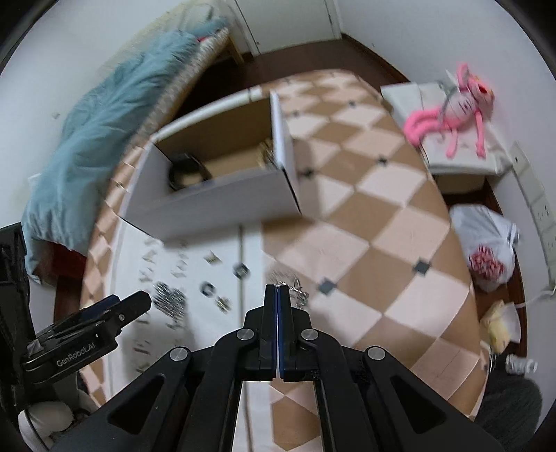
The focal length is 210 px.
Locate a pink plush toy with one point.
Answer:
(459, 104)

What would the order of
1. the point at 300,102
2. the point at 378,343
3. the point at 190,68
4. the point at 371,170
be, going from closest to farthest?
1. the point at 378,343
2. the point at 371,170
3. the point at 300,102
4. the point at 190,68

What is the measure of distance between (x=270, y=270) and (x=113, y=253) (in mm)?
271

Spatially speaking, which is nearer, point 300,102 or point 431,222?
point 431,222

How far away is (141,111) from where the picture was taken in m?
0.467

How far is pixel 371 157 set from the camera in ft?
0.665

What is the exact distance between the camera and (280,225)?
202 millimetres

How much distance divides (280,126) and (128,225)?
11.04 inches

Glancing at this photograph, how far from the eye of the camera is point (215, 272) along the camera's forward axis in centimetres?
20.3

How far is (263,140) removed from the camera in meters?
0.249

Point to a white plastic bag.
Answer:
(487, 240)

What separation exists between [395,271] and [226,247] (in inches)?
6.21

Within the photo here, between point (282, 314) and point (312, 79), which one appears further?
point (312, 79)

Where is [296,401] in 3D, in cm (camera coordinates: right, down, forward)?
(1.6, 13.2, 13.3)

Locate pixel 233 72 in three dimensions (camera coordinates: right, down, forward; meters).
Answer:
(-0.382, -1.474, 1.485)

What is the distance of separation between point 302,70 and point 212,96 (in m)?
0.698

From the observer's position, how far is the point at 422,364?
111 millimetres

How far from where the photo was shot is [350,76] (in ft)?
0.925

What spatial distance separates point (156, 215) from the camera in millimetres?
183
